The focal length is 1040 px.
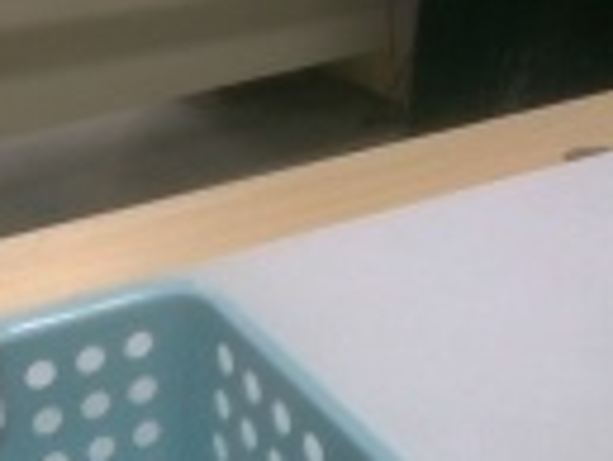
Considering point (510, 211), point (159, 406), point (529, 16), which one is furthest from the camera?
point (529, 16)

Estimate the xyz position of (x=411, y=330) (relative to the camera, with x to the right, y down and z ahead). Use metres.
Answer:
(0.042, 0.042, 0.434)

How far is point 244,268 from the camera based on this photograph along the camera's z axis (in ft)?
1.542

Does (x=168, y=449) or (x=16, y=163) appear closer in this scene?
(x=168, y=449)

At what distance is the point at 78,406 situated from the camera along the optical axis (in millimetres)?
288

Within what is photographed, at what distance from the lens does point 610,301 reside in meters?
0.462

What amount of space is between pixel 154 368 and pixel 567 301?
0.740 ft

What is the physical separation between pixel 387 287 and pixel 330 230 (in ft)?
0.182

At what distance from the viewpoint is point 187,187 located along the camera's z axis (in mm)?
1890

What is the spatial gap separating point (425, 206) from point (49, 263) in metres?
0.191

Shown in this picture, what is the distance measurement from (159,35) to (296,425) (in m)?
1.517

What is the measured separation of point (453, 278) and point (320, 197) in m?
0.132

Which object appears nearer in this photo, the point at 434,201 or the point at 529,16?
the point at 434,201

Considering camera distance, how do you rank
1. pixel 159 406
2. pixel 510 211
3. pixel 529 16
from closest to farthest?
pixel 159 406
pixel 510 211
pixel 529 16

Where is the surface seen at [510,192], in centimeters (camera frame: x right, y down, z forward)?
(10.5, -1.9, 55.3)

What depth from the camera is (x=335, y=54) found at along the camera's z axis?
76.92 inches

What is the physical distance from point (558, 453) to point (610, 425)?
2.9 cm

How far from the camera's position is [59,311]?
27.9 centimetres

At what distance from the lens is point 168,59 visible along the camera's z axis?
173.9cm

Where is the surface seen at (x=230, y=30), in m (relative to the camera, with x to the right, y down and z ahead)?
(-0.136, -0.342, 1.789)

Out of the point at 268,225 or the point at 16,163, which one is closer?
the point at 268,225

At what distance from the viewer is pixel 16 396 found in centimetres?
27.6

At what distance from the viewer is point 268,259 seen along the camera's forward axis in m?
0.477
